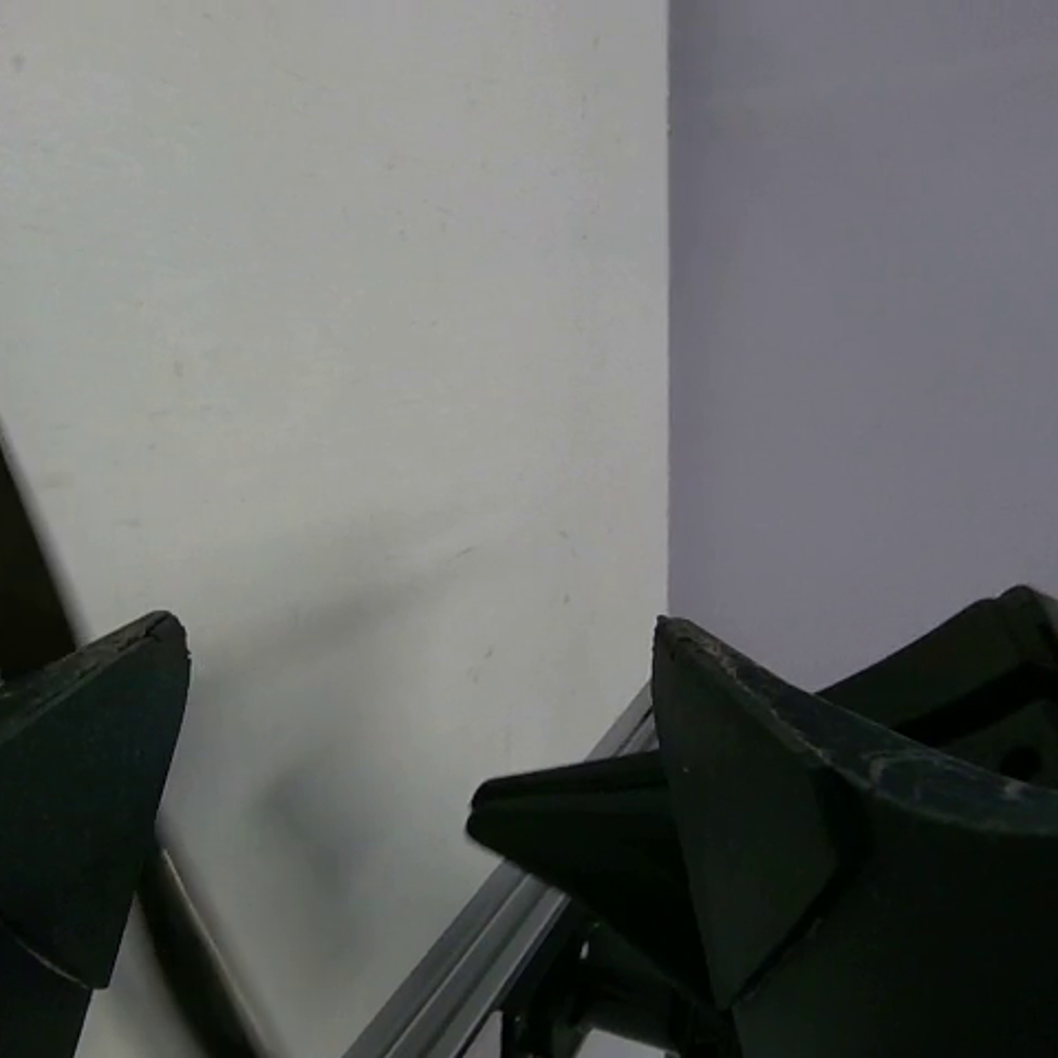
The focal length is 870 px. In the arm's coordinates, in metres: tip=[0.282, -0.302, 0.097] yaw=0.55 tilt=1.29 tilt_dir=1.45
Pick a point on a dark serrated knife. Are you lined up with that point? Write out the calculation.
Dark serrated knife: pixel (14, 605)
Going straight down, the gripper lands at: (66, 608)
Gap right in the picture ≈ -0.011 m
Gap up in the picture ≈ 0.002 m
Picture right, in the arm's axes = (cos(yaw), sin(yaw)) = (cos(0.55), sin(0.55)) = (0.853, 0.523)
Picture up, in the arm's axes = (-sin(yaw), cos(yaw)) = (-0.523, 0.853)
Move = gap right × picture right + gap up × picture up = -0.011 × (0.853, 0.523) + 0.002 × (-0.523, 0.853) = (-0.010, -0.004) m
New position = tip + move = (0.282, -0.302) + (-0.010, -0.004) = (0.272, -0.306) m
Length of the move = √((-0.010)² + (-0.004)²) = 0.011 m
Lined up (within 0.02 m)? 0.011 < 0.02, so yes
